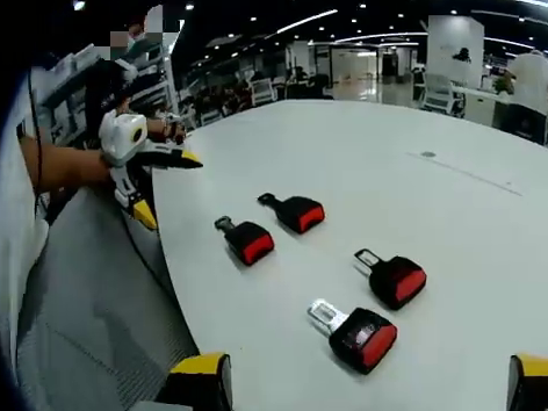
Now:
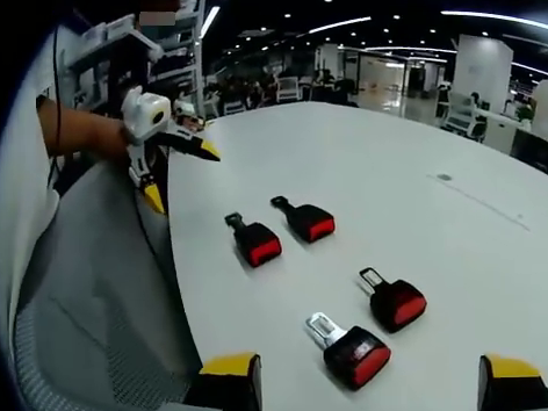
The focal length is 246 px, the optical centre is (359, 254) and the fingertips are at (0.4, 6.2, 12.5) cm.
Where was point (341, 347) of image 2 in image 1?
[346, 331]
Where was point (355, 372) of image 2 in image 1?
[363, 354]
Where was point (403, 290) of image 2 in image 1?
[401, 267]
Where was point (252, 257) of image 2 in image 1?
[245, 256]
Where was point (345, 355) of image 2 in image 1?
[351, 338]
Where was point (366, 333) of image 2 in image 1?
[369, 314]
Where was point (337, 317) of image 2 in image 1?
[337, 302]
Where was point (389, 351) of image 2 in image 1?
[395, 328]
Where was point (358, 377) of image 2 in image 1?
[366, 360]
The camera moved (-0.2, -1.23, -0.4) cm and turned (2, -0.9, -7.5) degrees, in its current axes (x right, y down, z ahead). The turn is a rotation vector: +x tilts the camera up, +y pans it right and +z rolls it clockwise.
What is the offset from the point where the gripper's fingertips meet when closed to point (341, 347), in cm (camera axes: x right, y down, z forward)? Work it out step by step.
Match in image 1: (346, 331)
Lens distortion: too large to triangulate
Depth by eye ~ 21.7 cm
Right of the camera ~ -1.7 cm
Down from the camera ~ 8.6 cm
From the fingertips = (right, down, depth) - fingertips = (-1.7, 8.6, 21.7) - (0.4, 6.2, 12.5) = (-2.1, 2.4, 9.2) cm
Between the fingers? no
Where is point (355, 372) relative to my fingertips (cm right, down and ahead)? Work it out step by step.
Match in image 1: (363, 354)
Lens distortion: small
Corrected for the turn = (363, 354) rotated by (-2, 0.9, 7.5) degrees = (353, 364)
Disparity in y = 364 - 372 = -8 px, too small to triangulate
Depth by eye ~ 20.1 cm
Right of the camera ~ -0.4 cm
Down from the camera ~ 10.4 cm
From the fingertips = (right, down, depth) - fingertips = (-0.4, 10.4, 20.1) - (0.4, 6.2, 12.5) = (-0.8, 4.2, 7.6) cm
Between the fingers? no
